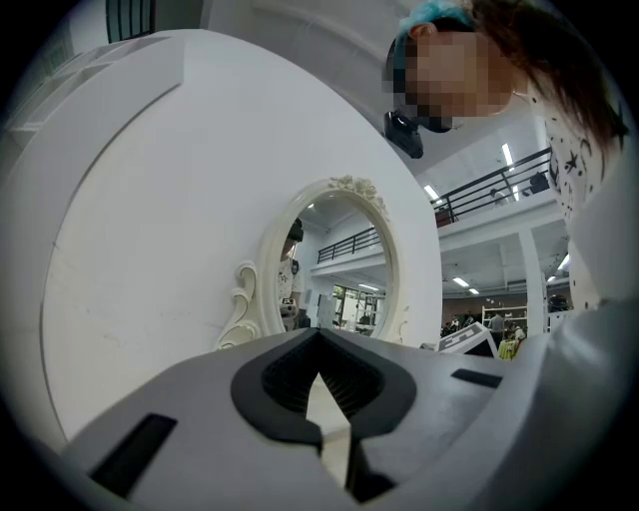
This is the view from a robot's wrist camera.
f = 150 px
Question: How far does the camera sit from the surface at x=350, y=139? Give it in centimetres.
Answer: approx. 66.3 cm

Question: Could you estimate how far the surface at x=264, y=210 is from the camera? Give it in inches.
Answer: approx. 15.0 in

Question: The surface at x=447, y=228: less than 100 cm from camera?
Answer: no

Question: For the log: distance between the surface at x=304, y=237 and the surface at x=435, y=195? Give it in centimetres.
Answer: approx. 592.3 cm

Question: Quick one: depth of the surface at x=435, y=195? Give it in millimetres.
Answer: approx. 4242 mm

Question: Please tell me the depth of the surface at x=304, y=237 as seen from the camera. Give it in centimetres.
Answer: approx. 43.6 cm

